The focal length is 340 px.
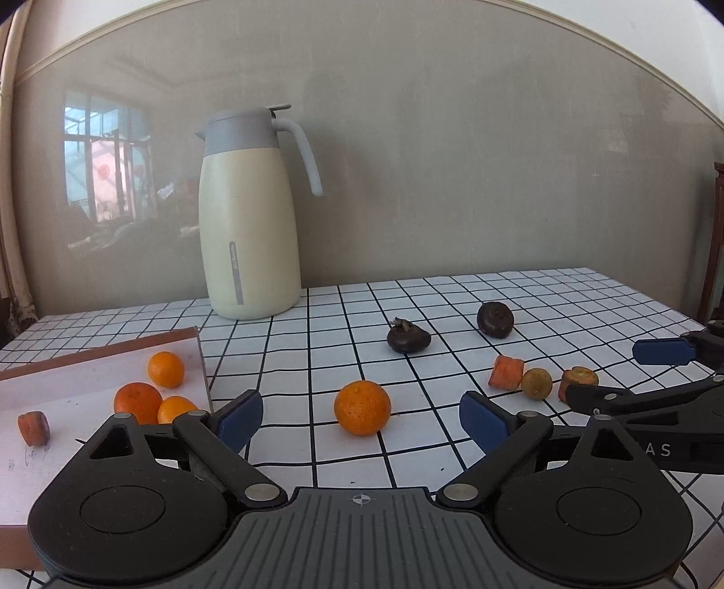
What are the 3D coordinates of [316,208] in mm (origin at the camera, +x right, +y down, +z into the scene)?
(-71, -167, 524)

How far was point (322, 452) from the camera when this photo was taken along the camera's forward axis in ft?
0.711

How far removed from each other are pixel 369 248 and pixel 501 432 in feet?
1.577

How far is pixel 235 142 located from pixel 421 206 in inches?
12.55

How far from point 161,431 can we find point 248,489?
0.142 ft

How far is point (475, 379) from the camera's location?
0.289m

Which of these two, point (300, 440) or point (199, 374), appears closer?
point (300, 440)

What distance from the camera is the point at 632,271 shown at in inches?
25.97

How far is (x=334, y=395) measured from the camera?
0.914 ft

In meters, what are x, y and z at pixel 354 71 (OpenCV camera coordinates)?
(-0.011, -0.389, 0.448)

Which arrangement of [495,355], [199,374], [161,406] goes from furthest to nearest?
[495,355] > [199,374] > [161,406]

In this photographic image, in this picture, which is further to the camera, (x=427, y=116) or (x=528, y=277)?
(x=528, y=277)

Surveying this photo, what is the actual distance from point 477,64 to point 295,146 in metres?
0.360

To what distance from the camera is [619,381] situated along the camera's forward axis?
25.4 centimetres

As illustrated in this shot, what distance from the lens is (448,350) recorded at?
0.340 metres

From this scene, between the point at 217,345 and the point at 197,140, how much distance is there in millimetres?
345

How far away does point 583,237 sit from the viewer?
0.607 meters

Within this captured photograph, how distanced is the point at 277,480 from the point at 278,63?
56.4 centimetres

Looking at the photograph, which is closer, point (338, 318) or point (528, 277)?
point (338, 318)

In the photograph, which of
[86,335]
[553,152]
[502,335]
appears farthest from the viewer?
[553,152]

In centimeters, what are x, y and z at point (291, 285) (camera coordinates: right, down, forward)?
(-9.3, -3.7, 44.7)

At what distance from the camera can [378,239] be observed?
556mm

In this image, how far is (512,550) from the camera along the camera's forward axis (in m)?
0.042
